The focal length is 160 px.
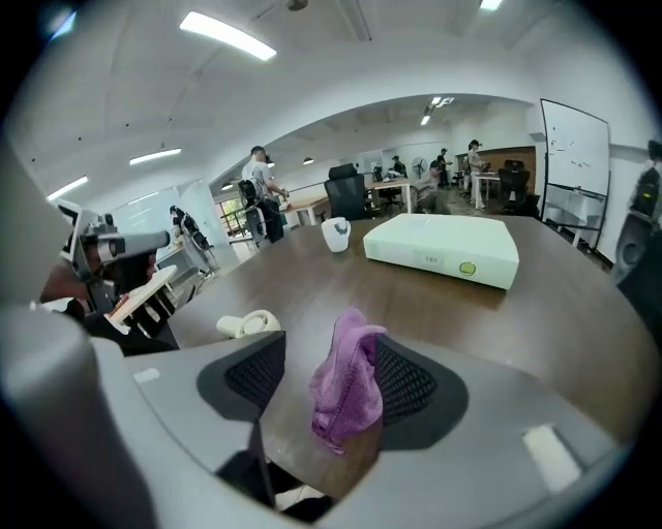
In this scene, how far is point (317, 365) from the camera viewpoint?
0.611 feet

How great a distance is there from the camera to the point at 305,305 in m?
0.305

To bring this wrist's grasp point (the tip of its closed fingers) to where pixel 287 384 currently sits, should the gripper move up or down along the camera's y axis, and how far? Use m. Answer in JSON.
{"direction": "down", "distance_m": 0.113}

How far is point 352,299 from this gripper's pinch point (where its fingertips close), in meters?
0.191

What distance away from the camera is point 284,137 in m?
2.825

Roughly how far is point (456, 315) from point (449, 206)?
415.8 centimetres

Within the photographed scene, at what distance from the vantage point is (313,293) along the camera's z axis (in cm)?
33.2

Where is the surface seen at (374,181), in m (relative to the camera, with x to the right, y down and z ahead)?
(1.127, -2.001, 3.756)

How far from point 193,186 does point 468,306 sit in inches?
248.61

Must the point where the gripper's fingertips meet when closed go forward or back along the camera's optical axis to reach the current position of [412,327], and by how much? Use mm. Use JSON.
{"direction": "forward", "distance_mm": 96}

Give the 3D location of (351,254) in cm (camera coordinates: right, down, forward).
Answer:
(5.8, -1.0, 45.8)

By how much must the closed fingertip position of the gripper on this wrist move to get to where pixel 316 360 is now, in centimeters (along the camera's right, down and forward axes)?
(-1.5, 9.0, 8.8)

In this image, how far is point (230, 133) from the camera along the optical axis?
292.0cm

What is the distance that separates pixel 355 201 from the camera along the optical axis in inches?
74.99

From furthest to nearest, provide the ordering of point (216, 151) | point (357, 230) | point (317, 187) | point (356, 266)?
1. point (216, 151)
2. point (317, 187)
3. point (357, 230)
4. point (356, 266)

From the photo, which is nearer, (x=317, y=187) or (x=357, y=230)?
(x=357, y=230)

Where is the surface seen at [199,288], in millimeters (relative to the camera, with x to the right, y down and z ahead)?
(-2480, 579, 2380)

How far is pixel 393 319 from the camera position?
224 mm

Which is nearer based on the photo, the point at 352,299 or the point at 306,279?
the point at 352,299

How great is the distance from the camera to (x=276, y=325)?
23.9 centimetres

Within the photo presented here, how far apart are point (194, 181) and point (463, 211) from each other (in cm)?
735.4

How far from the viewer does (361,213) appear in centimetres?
191.9

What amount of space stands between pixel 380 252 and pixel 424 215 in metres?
0.228

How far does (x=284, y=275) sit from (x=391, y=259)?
0.961 feet

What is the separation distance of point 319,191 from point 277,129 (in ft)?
5.523

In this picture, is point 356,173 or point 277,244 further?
point 356,173

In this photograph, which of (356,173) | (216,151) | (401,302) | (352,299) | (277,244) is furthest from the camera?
(216,151)
